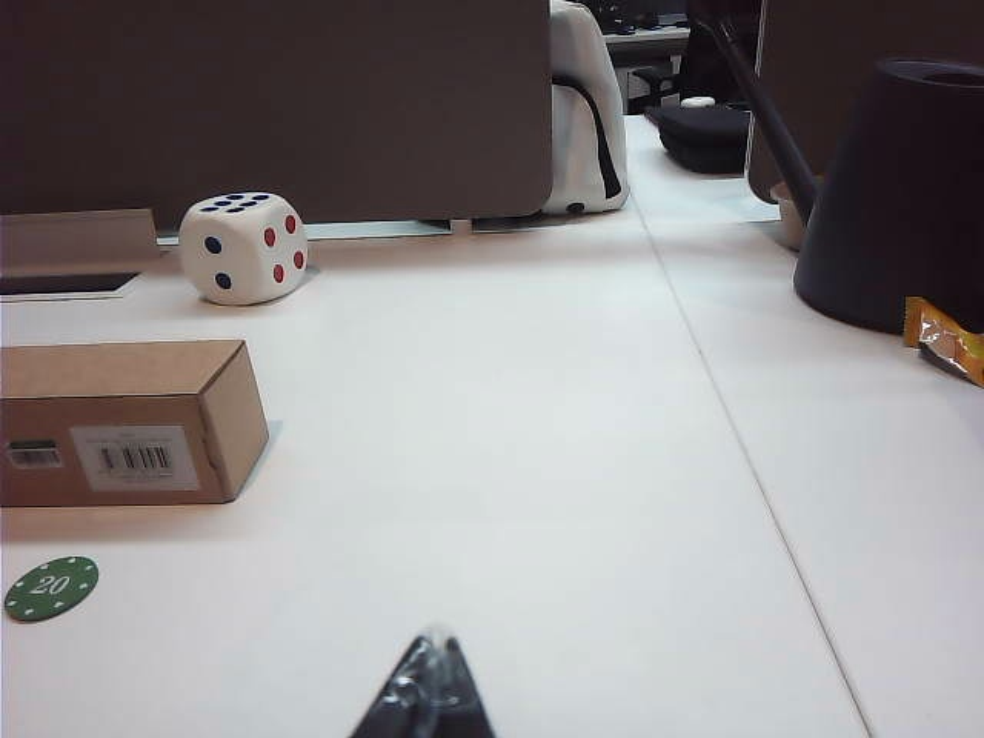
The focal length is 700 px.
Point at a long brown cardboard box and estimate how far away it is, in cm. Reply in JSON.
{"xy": [125, 420], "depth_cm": 35.3}
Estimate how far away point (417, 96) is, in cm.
68.9
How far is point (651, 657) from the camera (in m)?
0.276
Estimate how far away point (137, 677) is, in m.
0.280
